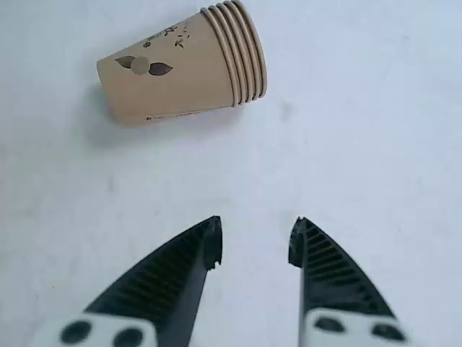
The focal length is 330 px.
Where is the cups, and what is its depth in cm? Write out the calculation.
Position in the image: (184, 69)
Edges: (104, 92), (260, 44)
Span in pixels = √((260 − 104)² + (92 − 44)²) = 163 px
Actual span ≈ 10.8 cm
Depth = focal length × actual span ÷ span in pixels = 330 × 10.8 ÷ 163 = 21.9 cm
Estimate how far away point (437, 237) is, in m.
0.305
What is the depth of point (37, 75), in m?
0.260
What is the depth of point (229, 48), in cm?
21.4
